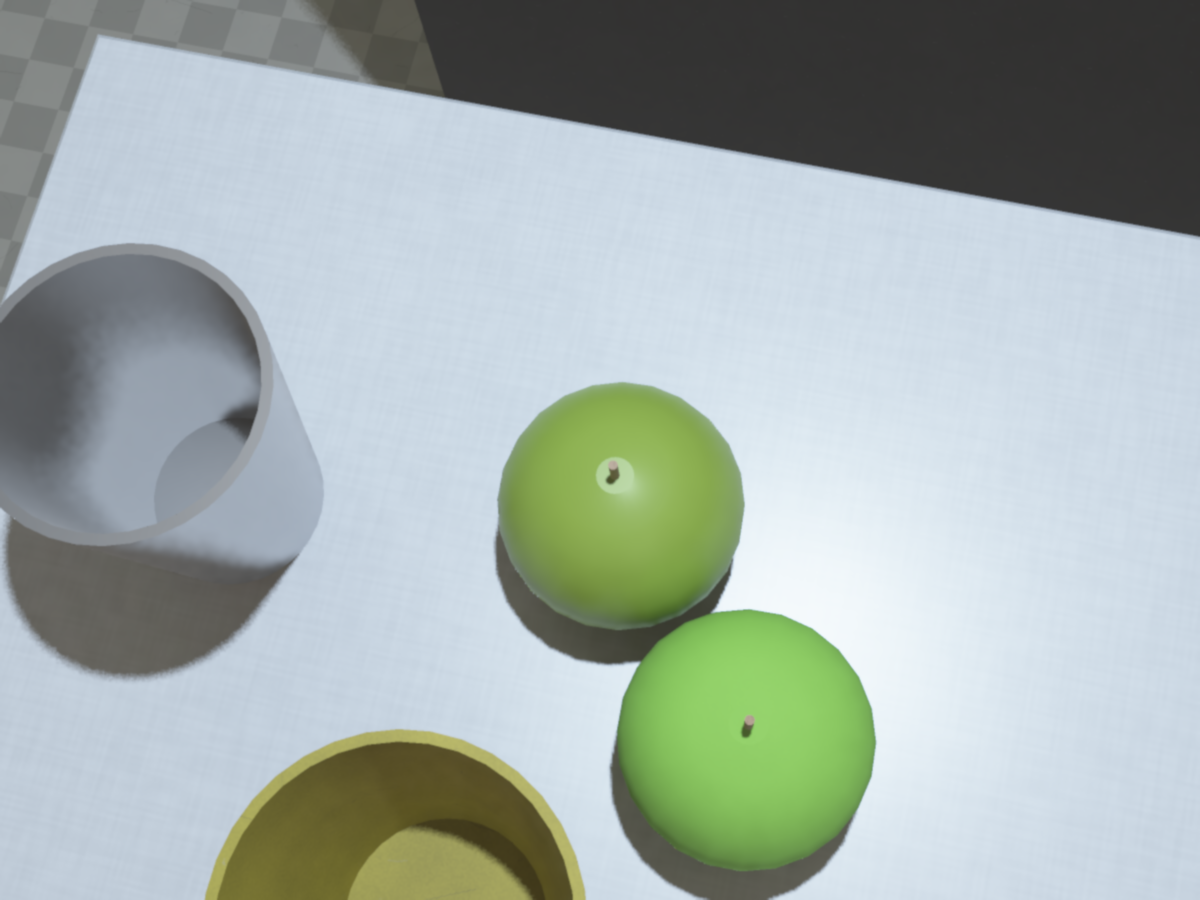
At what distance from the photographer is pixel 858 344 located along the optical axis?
48.9 centimetres

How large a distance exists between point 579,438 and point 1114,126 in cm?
56.5

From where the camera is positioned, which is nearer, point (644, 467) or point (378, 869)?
point (644, 467)

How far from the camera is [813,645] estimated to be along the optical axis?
412mm

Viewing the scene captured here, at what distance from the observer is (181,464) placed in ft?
1.599

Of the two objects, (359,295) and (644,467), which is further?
(359,295)

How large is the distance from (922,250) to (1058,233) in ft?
0.140

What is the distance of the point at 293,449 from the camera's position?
16.64 inches

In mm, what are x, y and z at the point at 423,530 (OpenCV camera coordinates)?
(-54, 25, 481)

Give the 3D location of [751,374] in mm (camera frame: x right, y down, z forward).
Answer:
(47, -23, 488)

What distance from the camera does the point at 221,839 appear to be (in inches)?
18.05

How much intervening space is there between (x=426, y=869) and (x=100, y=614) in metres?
0.128

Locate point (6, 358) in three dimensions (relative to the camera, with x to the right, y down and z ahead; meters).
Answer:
(-0.151, -0.023, 0.402)

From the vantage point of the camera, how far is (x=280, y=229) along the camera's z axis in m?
0.512

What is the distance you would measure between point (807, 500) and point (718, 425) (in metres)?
0.036

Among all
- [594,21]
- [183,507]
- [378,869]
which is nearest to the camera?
[378,869]

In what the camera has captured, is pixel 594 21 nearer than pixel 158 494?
No

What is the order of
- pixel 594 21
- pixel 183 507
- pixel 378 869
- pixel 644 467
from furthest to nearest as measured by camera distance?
1. pixel 594 21
2. pixel 183 507
3. pixel 378 869
4. pixel 644 467

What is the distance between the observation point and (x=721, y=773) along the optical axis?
394 millimetres

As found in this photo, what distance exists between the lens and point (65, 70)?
4.136 feet

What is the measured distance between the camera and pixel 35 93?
4.122ft

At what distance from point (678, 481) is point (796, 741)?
74 millimetres

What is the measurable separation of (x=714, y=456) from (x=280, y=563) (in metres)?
0.139
